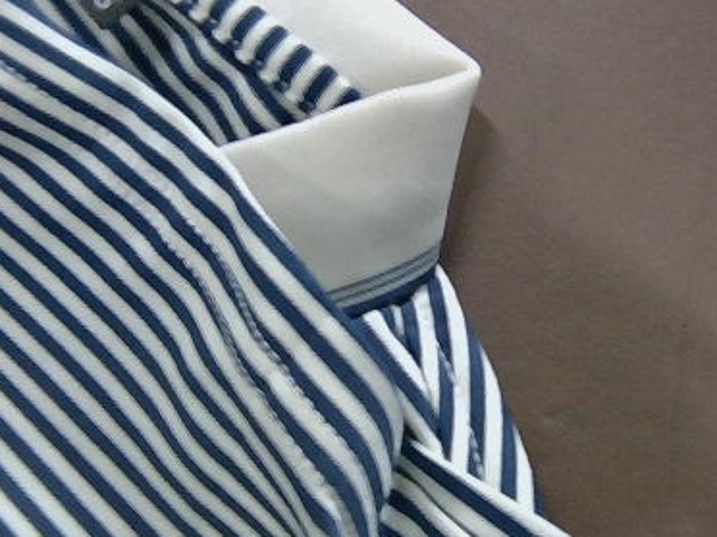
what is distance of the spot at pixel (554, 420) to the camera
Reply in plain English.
Seen from the camera, the spot at pixel (554, 420) lies at a depth of 18.2 cm.
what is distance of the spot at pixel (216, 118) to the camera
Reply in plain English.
Seen from the camera, the spot at pixel (216, 118) lies at a depth of 19.3 cm.
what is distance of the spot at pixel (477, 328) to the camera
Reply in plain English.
Seen from the camera, the spot at pixel (477, 328) lies at a depth of 18.7 cm.
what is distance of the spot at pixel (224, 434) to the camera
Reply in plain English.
Seen from the camera, the spot at pixel (224, 434) lies at a depth of 16.7 cm.
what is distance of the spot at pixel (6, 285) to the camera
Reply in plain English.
Seen from the camera, the spot at pixel (6, 285) lies at a depth of 18.2 cm.
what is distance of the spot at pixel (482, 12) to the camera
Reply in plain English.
Seen from the camera, the spot at pixel (482, 12) lies at a depth of 19.3 cm.
